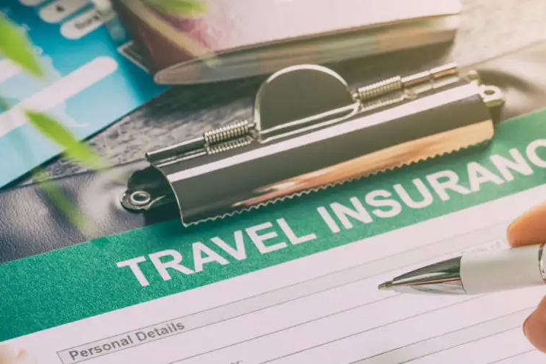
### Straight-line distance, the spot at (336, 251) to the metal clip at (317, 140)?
1.3 in.

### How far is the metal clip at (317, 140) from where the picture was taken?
15.0 in.

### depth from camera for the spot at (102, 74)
16.1 in.

